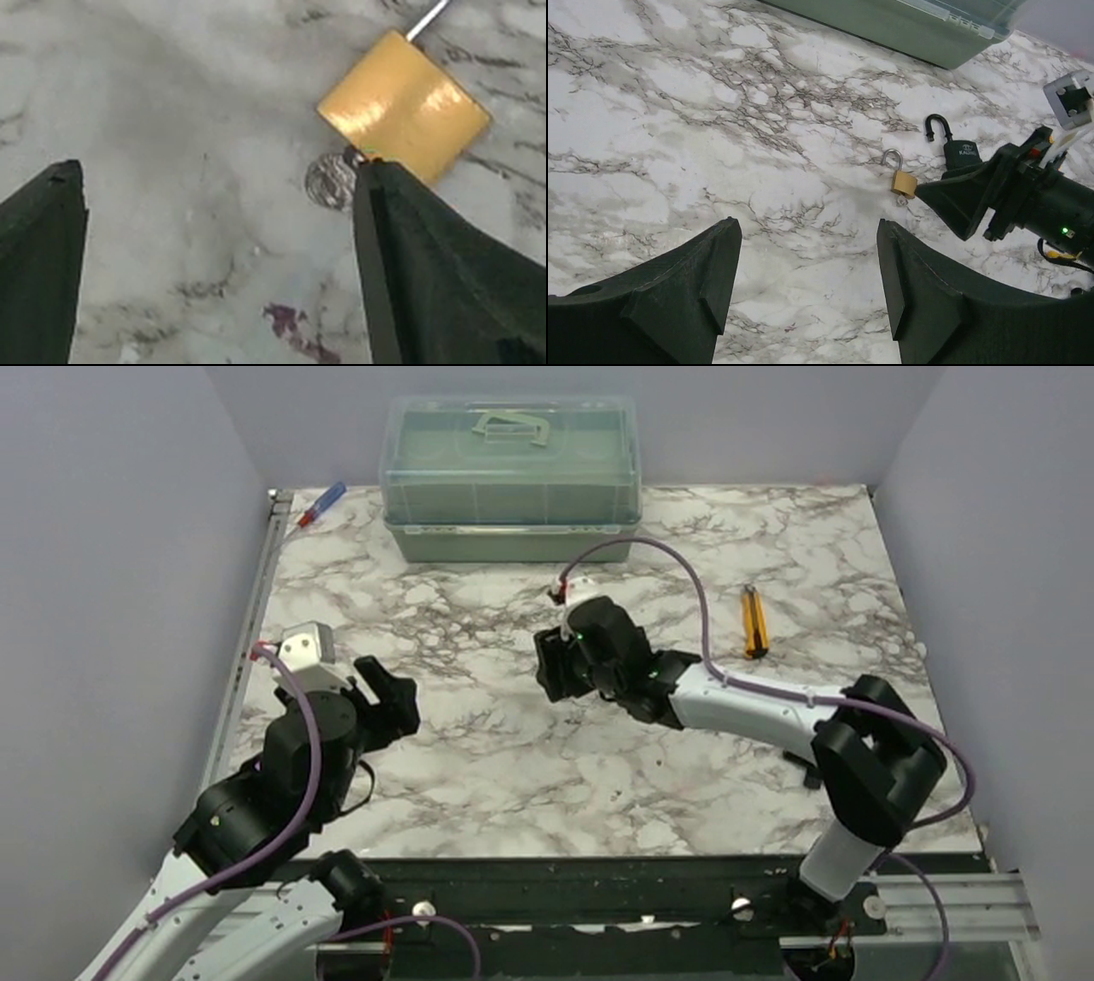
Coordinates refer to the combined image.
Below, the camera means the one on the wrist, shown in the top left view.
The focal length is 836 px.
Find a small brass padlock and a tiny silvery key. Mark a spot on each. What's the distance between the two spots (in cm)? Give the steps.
Small brass padlock: pixel (407, 107), depth ≈ 22.2 cm
Tiny silvery key: pixel (332, 182), depth ≈ 23.4 cm
Difference in the image plane ≈ 2.8 cm
Depth difference = 23.4 - 22.2 = 1.2 cm
Total distance = sqrt(difference in the image plane^2 + depth difference^2) = sqrt(2.8^2 + 1.2^2) = 3.0 cm
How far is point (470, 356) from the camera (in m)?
0.075
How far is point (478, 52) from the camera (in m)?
0.230
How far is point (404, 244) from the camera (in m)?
0.109
